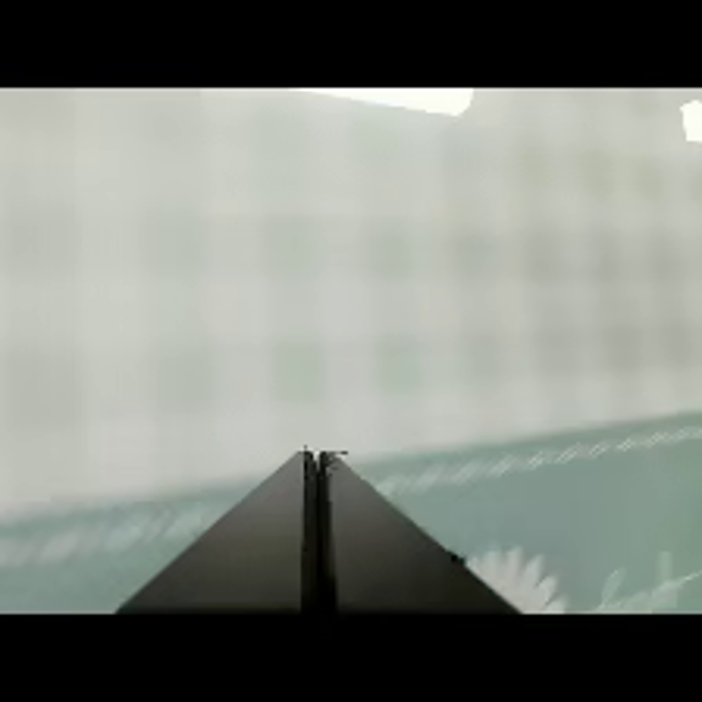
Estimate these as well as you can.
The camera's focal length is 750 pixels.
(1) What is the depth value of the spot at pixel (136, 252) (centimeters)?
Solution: 45.3 centimeters
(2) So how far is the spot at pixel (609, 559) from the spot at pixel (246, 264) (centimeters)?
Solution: 37.2 centimeters
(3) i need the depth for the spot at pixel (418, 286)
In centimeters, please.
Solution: 55.9 centimeters
